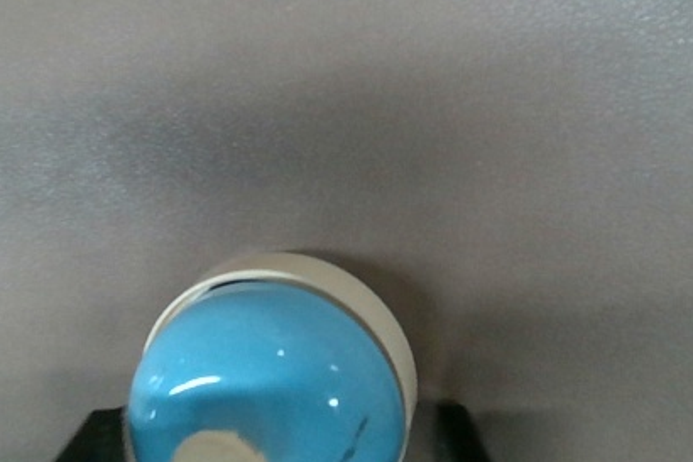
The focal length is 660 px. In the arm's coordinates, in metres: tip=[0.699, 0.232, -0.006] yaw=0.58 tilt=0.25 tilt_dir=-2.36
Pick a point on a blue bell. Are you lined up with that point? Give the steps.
Blue bell: pixel (276, 432)
Spot straight below the gripper: (278, 428)
Error right in the image ≈ 0.011 m
Error up in the image ≈ 0.020 m
Image right, in the arm's axes = (cos(yaw), sin(yaw)) = (cos(0.58), sin(0.58)) = (0.836, 0.548)
Image up, in the arm's axes = (-sin(yaw), cos(yaw)) = (-0.548, 0.836)
Move = error right * image right + error up * image up = 0.011 * (0.836, 0.548) + 0.020 * (-0.548, 0.836) = (-0.002, 0.023) m
Goal = tip + move = (0.699, 0.232) + (-0.002, 0.023) = (0.697, 0.255) m
Length of the move = sqrt((-0.002)^2 + 0.023^2) = 0.023 m
Lined up (within 0.02 m)? 0.023 >= 0.02, so no
